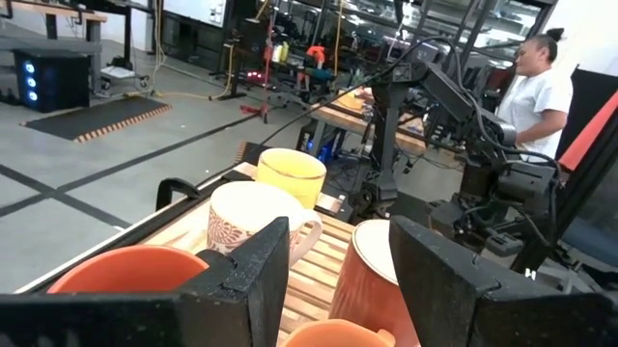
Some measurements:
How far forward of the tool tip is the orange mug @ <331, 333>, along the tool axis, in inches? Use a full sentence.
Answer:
Only counting the approach direction, the orange mug @ <331, 333> is forward of the fingertip plane by 2.2 in.
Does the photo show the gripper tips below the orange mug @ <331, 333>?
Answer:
No.
